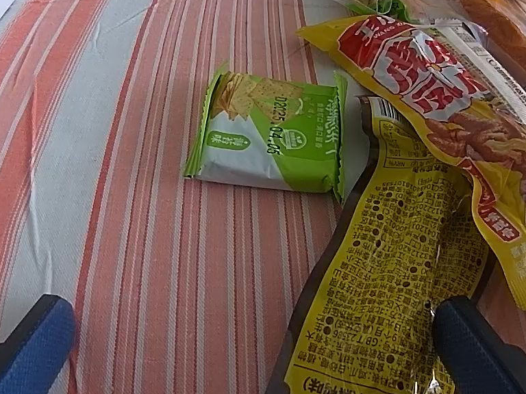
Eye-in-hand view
Swinging the camera to the right, is the yellow-and-red pouch at column 451, row 111 lost from view later or earlier than the middle of the current shot?
a. later
b. earlier
a
With image x growing to the right, if the target is the green cracker pack and the gripper is at the yellow-and-red pouch at column 451, row 111, is the error (target x minus gripper x) positive or negative?
a. negative
b. positive
a
After a quarter turn clockwise, is the green cracker pack below or above the yellow-and-black pouch at column 383, row 310?
a. below
b. above
b
If the camera had to face away from the yellow-and-black pouch at column 383, row 310, which way would it rotate, right or left?
a. right
b. left
b
